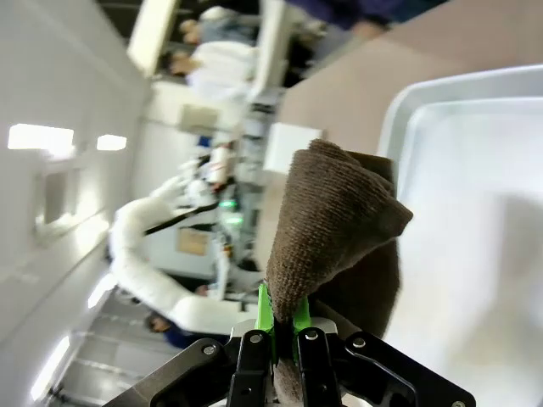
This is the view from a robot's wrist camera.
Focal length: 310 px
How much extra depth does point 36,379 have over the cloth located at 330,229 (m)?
~2.05 m.
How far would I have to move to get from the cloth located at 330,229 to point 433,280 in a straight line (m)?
~0.22 m.
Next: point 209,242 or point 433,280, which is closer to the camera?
Point 433,280.
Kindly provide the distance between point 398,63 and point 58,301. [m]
~3.78 m.
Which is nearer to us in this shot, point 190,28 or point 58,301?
Point 58,301.
